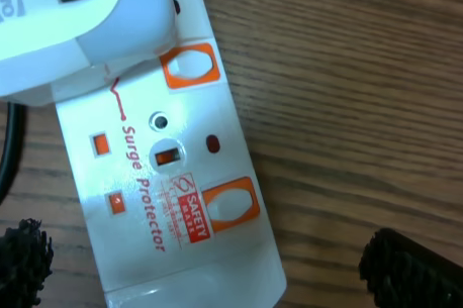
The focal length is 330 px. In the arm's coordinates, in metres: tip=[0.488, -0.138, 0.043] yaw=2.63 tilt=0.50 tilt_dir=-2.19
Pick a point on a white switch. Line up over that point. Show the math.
White switch: at (232, 202)
Going straight down, the gripper lands at: (210, 225)
Gap right in the image ≈ 0.008 m
Gap up in the image ≈ 0.008 m
Image right, in the arm's axes = (cos(yaw), sin(yaw)) = (cos(2.63), sin(2.63)) = (-0.872, 0.490)
Image up, in the arm's axes = (-sin(yaw), cos(yaw)) = (-0.490, -0.872)
Move = gap right * image right + gap up * image up = 0.008 * (-0.872, 0.490) + 0.008 * (-0.490, -0.872) = (-0.011, -0.003) m
New position = tip + move = (0.488, -0.138) + (-0.011, -0.003) = (0.477, -0.141) m
Length of the move = sqrt((-0.011)^2 + (-0.003)^2) = 0.011 m
Already lined up (within 0.02 m)? 0.011 < 0.02, so yes
